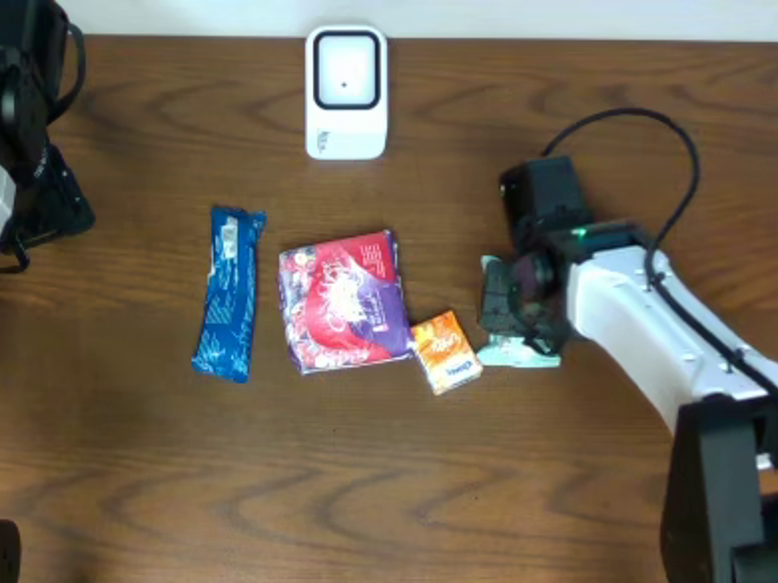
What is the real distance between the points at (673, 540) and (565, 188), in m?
0.31
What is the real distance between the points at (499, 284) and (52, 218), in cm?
41.5
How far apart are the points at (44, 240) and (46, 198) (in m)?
0.03
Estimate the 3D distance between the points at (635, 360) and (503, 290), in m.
0.27
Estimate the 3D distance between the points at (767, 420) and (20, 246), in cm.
48.3
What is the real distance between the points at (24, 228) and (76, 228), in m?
0.04
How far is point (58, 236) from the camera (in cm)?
65.3
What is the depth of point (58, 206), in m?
0.64
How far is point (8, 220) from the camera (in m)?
0.58
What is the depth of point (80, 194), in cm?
66.9
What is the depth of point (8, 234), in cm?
61.4
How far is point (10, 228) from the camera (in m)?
0.60
